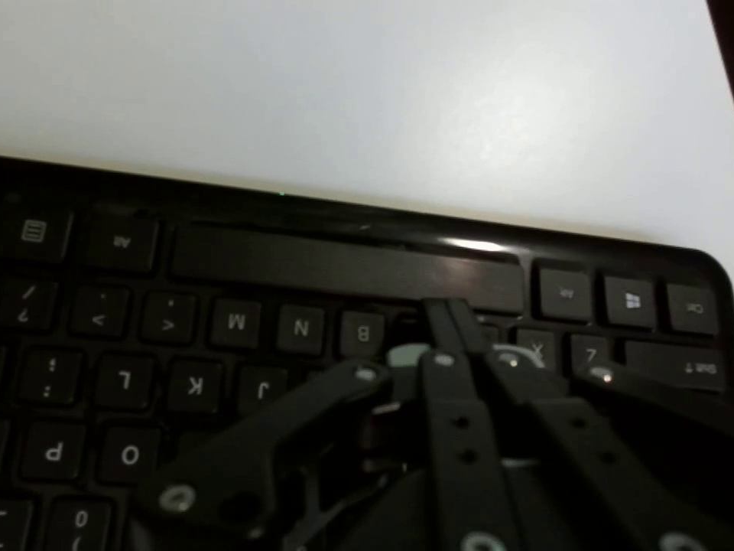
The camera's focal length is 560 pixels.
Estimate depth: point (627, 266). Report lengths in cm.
20.0 cm.

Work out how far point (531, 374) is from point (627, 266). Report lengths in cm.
9.7 cm.

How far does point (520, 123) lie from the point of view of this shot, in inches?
8.6 in.

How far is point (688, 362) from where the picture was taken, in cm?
19.2 cm.

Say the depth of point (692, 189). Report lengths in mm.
229 mm.

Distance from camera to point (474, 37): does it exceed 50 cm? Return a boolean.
False

